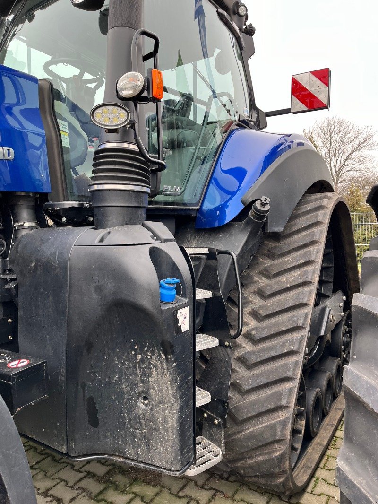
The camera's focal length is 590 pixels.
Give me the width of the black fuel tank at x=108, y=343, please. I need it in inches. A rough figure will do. Looks like 31 in.
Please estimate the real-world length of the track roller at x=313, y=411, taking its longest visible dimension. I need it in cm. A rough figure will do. It measures roughly 32 cm.
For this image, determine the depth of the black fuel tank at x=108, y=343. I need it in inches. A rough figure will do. 106 in or so.
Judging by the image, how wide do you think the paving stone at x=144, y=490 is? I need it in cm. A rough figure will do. My estimate is 11 cm.
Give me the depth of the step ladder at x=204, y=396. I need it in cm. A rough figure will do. Depth: 309 cm.
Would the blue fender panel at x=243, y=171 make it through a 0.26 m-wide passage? No.
